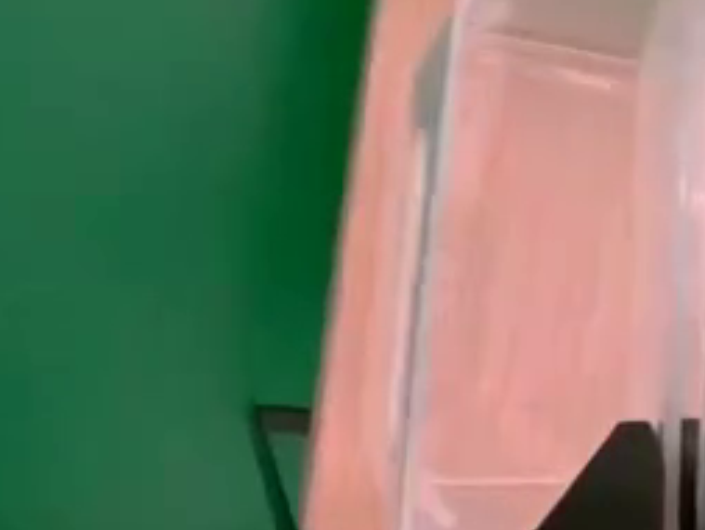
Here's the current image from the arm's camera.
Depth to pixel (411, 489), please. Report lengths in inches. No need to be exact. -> 9
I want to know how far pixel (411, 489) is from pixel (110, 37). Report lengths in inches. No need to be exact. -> 8
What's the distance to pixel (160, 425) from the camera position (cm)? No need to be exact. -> 37
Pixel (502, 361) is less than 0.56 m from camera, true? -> yes
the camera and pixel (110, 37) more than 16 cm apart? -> yes
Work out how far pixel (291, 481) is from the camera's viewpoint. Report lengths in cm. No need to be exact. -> 38
